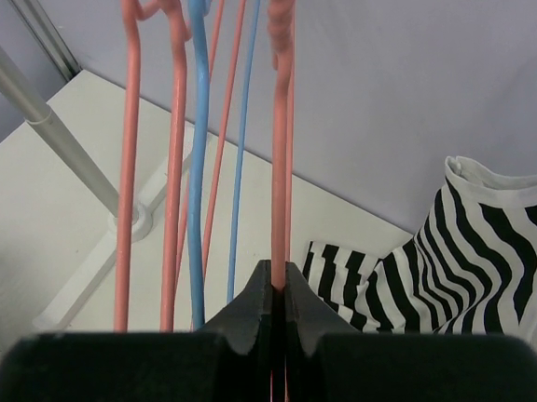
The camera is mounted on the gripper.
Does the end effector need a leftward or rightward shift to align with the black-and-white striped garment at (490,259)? right
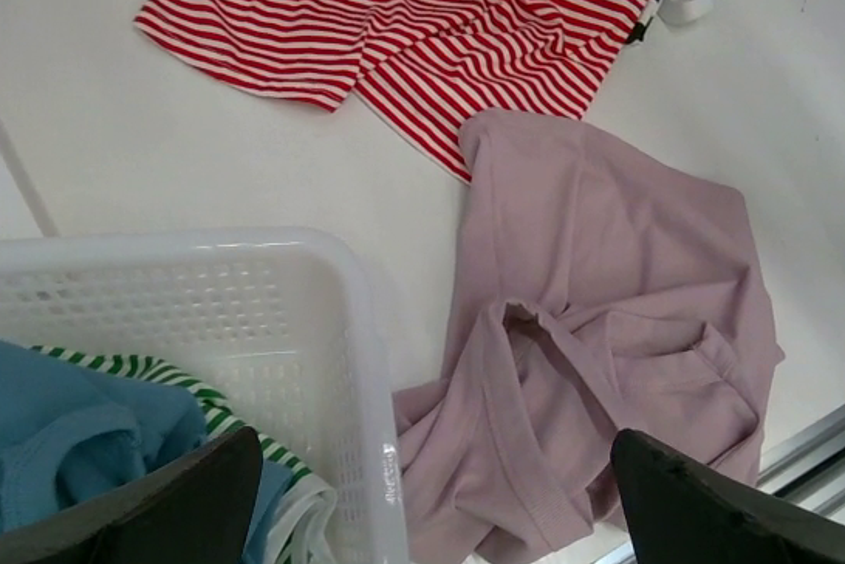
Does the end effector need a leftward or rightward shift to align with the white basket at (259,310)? left
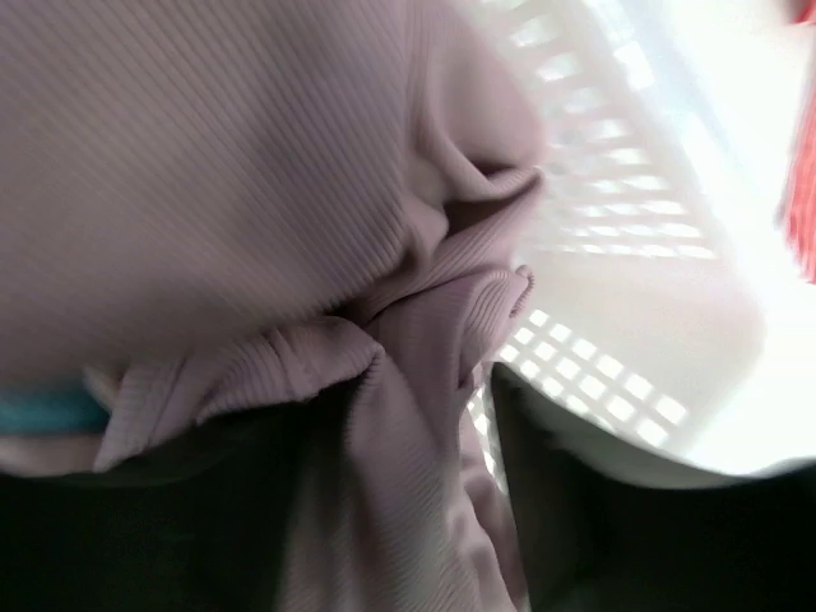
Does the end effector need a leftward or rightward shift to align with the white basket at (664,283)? right
